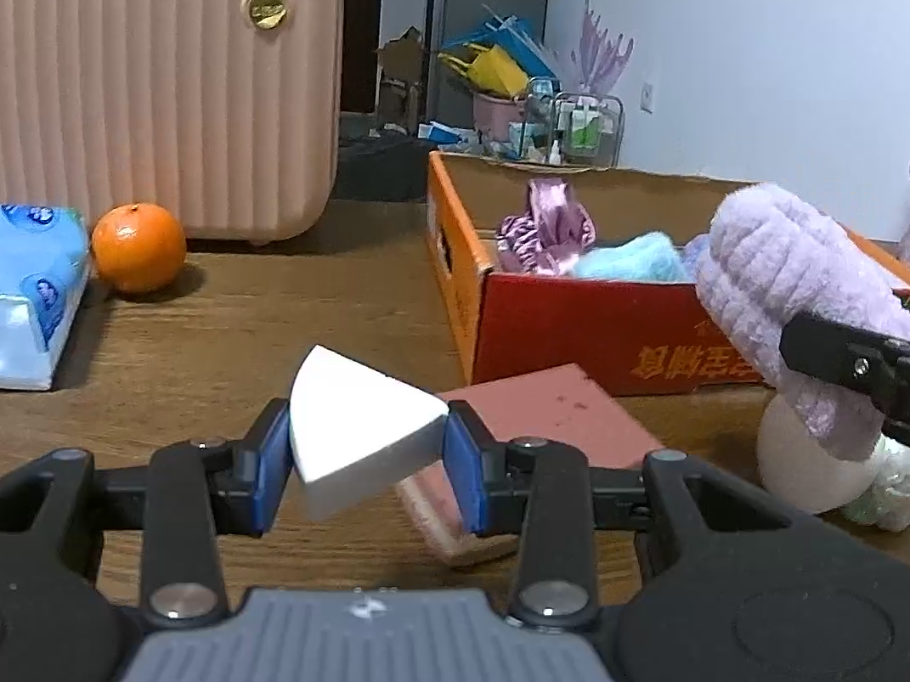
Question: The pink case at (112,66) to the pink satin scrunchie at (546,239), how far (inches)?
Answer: Best guess: 12.8 inches.

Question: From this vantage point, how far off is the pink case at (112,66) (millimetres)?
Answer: 404 millimetres from the camera.

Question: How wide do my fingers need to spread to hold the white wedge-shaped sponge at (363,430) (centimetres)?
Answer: About 3.1 centimetres.

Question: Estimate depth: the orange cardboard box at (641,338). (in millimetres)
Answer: The depth is 304 millimetres.

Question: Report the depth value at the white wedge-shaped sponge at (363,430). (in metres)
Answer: I'd say 0.139 metres.

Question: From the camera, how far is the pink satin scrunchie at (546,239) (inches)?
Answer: I'd say 16.6 inches.

